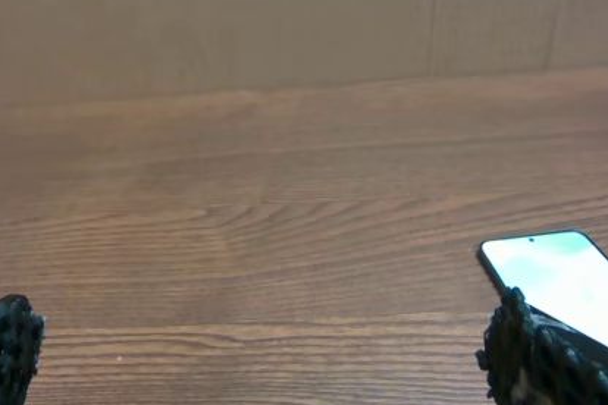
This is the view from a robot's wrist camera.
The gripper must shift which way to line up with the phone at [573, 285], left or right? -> Right.
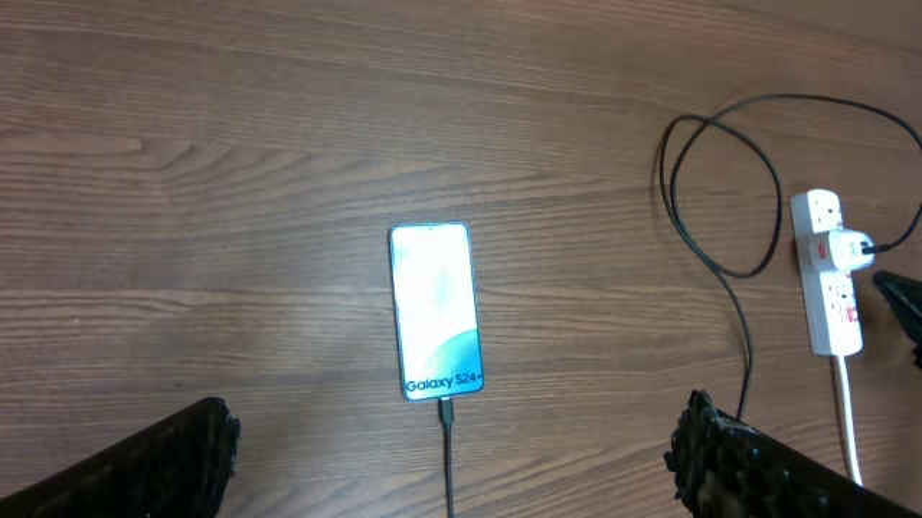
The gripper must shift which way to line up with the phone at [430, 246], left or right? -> Left.
